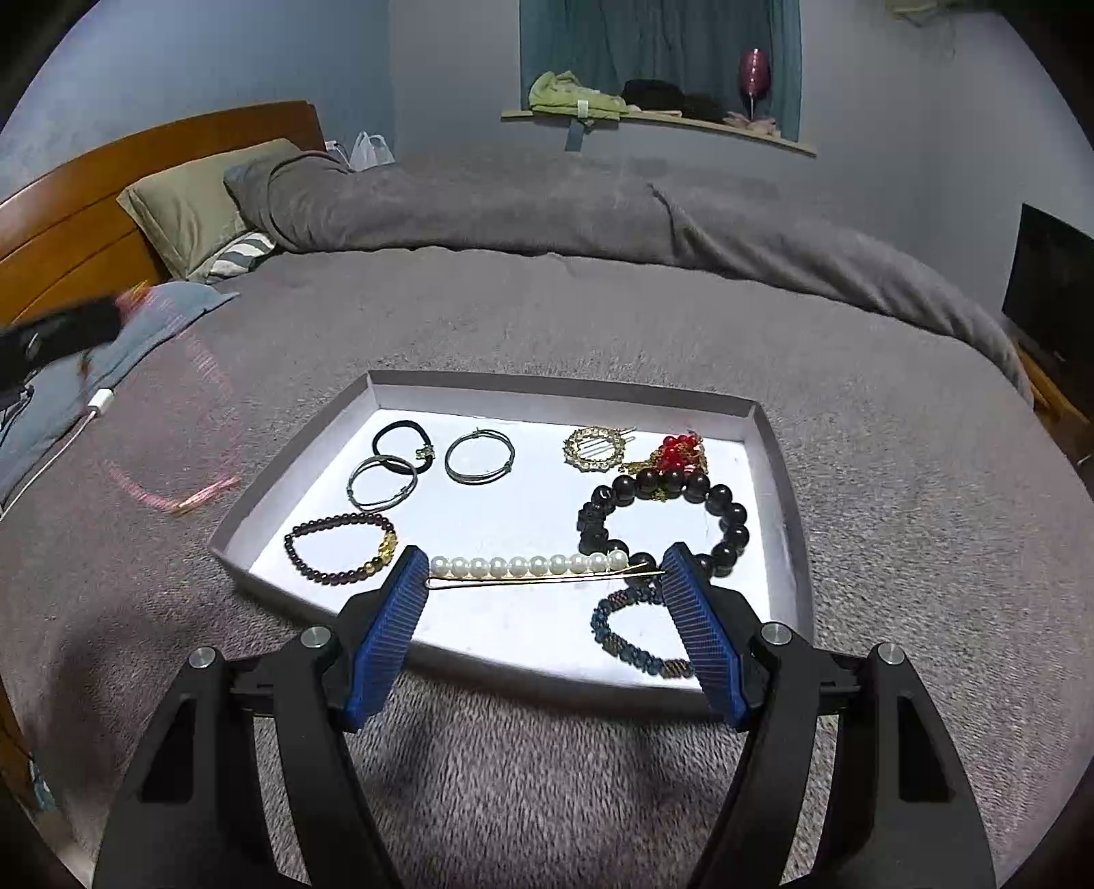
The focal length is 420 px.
**Question:** 1 inch wide hole, the round gold brooch located at column 593, row 448 pass or not
(Y/N)
**Answer:** N.

**Question:** Which object has the greater depth, the grey fleece bedspread located at column 548, row 308 or the shallow white cardboard tray located at column 780, row 479?
**Answer:** The grey fleece bedspread.

**Question:** From where this photo was taken, how far away is the round gold brooch located at column 593, row 448?
**Answer:** Approx. 10.8 inches.

